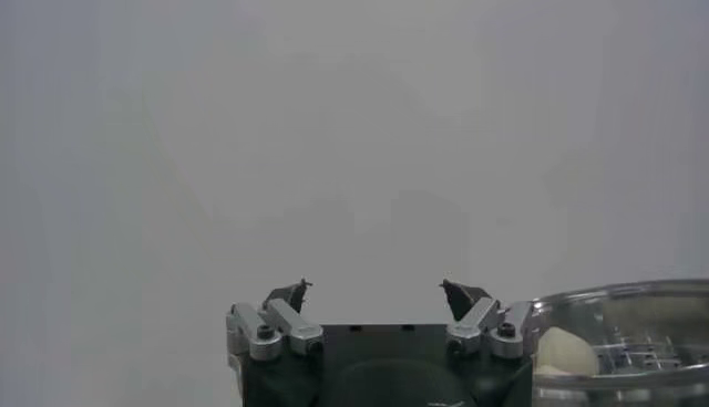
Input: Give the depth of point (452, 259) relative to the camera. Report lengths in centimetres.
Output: approximately 64.9 cm
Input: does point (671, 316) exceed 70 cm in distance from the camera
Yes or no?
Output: no
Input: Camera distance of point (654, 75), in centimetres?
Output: approximately 69.3 cm
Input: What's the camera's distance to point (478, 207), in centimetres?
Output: approximately 65.8 cm
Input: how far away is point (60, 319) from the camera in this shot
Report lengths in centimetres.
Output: approximately 62.7 cm
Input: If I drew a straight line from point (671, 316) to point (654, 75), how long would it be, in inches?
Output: approximately 20.2 in
